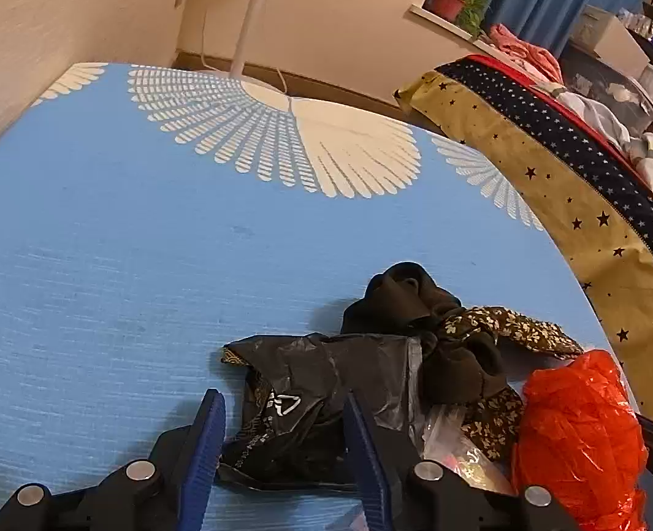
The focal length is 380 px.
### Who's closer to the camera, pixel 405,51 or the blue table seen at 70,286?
The blue table seen at 70,286 is nearer the lens.

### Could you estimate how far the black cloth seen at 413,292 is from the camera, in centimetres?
It's about 16.1 centimetres away.

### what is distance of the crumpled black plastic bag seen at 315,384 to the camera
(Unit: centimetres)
The crumpled black plastic bag seen at 315,384 sits about 11.7 centimetres away.

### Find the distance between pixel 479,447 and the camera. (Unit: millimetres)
Depth: 139 millimetres.

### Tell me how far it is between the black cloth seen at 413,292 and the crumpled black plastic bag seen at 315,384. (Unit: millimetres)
Close to 66 millimetres.

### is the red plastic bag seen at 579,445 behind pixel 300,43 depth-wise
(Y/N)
N.

